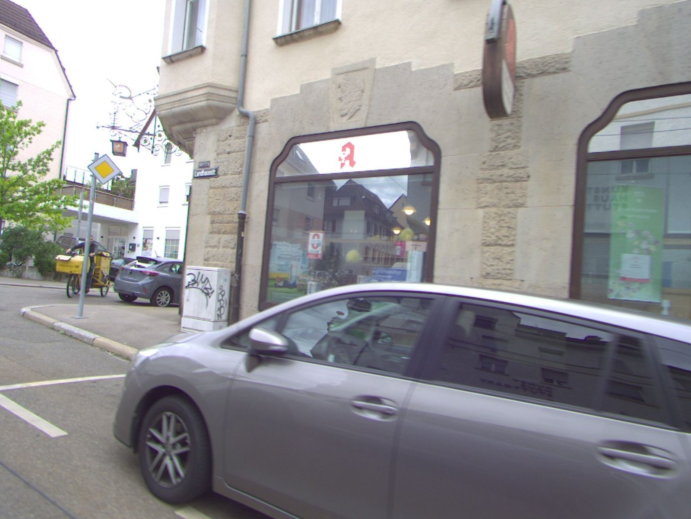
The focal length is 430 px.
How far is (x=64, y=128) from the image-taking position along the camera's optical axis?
1309 inches

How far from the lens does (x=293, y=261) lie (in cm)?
732

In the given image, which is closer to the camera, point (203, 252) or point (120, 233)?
point (203, 252)

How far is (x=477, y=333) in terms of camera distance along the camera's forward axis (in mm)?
3195

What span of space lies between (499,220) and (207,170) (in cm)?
531

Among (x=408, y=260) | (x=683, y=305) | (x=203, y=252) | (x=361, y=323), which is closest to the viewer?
(x=361, y=323)

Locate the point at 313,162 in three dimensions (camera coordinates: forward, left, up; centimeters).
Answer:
(692, 51, 150)

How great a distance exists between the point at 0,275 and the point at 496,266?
60.9 ft

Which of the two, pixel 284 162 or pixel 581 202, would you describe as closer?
pixel 581 202

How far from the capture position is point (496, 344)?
2.89m

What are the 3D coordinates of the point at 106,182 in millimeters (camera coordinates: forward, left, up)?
(8007, 4498, 1381)

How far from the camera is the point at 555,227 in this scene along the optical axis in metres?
4.98

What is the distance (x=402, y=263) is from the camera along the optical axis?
22.0 feet

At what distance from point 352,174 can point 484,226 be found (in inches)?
84.6

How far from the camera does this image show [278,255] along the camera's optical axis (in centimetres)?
727

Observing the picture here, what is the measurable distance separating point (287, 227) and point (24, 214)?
56.1ft

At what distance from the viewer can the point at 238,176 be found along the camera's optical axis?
7595 mm

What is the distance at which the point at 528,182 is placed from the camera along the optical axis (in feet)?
17.0

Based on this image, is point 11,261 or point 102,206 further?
point 102,206

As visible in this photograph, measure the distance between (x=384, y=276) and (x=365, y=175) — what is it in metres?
1.47

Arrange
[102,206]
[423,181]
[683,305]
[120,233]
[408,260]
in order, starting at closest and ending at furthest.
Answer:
[683,305], [423,181], [408,260], [102,206], [120,233]

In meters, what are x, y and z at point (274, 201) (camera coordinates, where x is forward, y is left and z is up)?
(7.21, 1.21, 0.93)

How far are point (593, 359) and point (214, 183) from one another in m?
6.82
